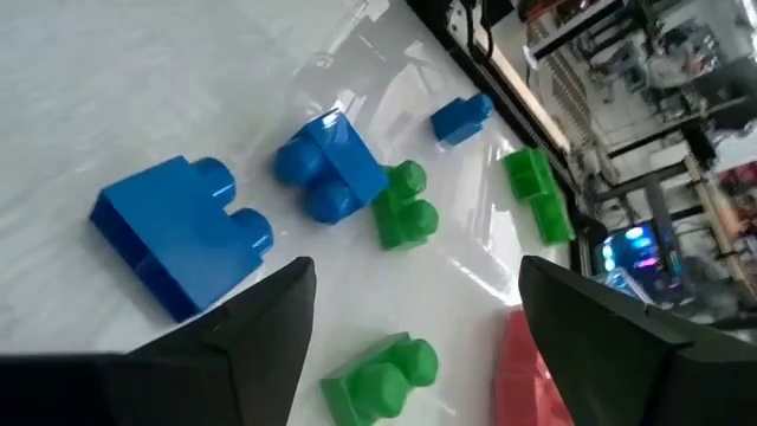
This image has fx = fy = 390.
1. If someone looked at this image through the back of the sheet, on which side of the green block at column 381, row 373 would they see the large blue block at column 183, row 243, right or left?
right
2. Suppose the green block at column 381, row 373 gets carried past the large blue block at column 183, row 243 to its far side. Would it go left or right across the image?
left
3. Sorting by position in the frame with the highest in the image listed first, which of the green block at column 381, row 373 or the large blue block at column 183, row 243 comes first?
the large blue block
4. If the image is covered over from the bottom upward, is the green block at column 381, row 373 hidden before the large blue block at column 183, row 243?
yes
